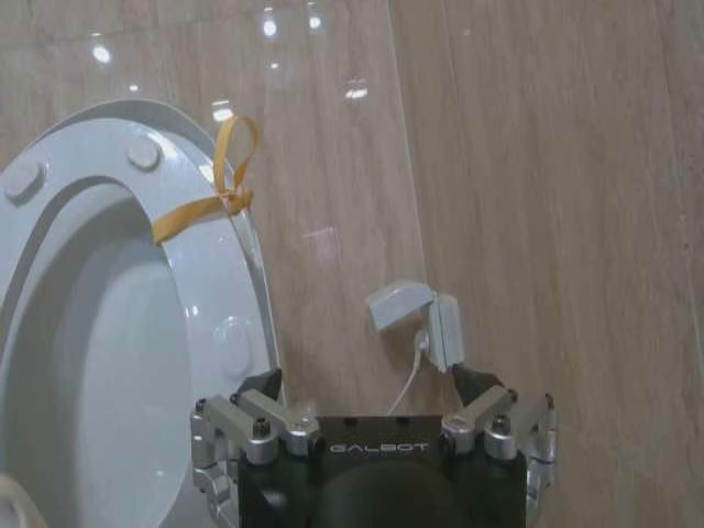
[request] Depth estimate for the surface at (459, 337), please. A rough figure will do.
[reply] 617 millimeters
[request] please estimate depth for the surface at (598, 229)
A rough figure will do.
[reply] 310 millimeters
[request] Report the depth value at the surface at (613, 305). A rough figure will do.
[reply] 304 millimeters
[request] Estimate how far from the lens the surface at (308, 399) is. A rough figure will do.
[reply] 696 millimeters
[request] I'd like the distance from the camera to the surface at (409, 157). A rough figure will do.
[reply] 742 millimeters
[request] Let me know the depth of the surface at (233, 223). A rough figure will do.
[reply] 385 millimeters
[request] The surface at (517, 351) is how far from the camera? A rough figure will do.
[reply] 462 millimeters
